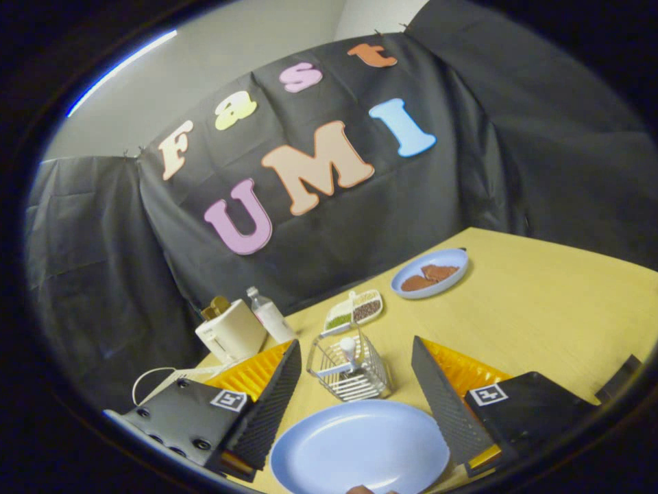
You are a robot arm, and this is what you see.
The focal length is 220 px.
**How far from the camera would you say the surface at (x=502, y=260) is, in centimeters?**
approx. 39.6 cm

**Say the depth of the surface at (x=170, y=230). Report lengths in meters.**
approx. 0.917 m

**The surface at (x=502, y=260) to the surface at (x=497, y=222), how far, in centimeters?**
approx. 39.3 cm

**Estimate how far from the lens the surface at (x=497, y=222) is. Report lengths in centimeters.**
approx. 66.9 cm

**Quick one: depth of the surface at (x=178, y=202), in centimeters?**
approx. 91.1 cm

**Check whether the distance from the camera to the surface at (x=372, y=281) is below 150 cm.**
yes

